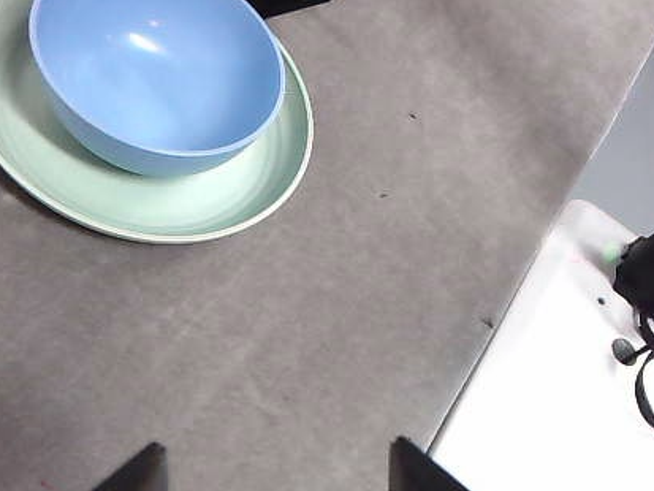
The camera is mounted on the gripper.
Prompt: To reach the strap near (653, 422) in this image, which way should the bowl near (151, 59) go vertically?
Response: down

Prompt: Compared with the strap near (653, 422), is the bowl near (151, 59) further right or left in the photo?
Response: left

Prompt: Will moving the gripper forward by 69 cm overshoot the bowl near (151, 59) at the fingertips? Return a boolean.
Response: true

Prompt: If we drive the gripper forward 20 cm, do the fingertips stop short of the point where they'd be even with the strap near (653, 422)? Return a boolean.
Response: true

